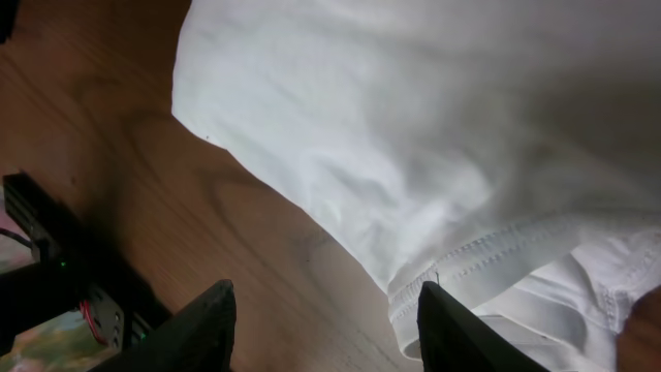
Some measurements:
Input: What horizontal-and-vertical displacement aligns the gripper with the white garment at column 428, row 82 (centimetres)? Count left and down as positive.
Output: [-4.8, -4.9]
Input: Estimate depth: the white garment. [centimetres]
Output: 16.3
